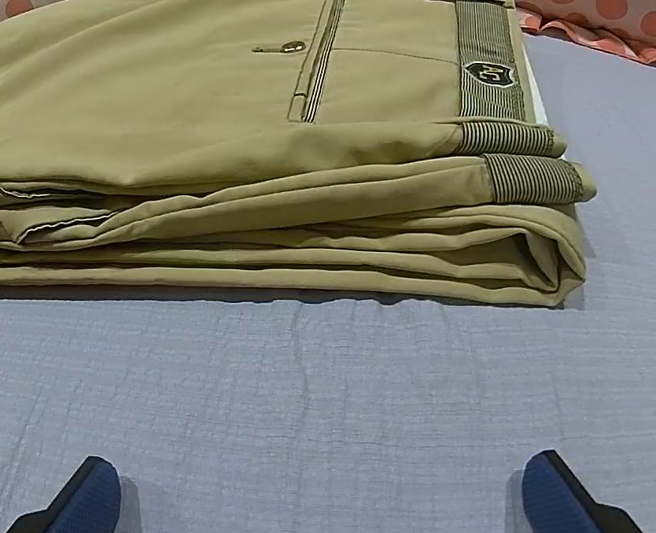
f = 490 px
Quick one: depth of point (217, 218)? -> 142 millimetres
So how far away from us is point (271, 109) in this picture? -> 184 millimetres
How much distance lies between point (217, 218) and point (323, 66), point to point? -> 105 millimetres
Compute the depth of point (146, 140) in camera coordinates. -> 165 millimetres
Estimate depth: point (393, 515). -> 105 millimetres
